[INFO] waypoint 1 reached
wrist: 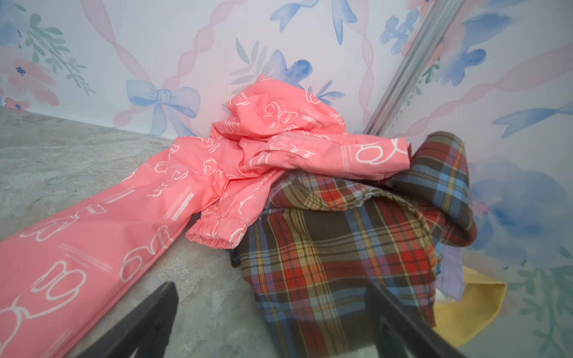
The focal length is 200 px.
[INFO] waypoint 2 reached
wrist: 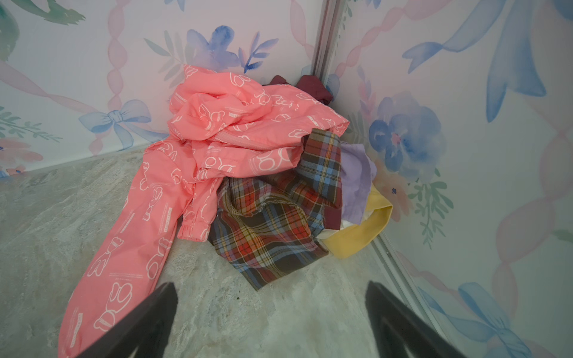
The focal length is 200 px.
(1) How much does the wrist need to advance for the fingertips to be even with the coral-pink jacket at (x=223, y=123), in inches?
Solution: 12.3 inches
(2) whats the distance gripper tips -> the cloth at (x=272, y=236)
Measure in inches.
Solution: 8.2 inches
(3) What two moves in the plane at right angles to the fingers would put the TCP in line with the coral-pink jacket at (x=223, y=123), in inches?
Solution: left by 3.3 inches; up by 0.2 inches
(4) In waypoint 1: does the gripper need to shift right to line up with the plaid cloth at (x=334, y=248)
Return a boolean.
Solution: true
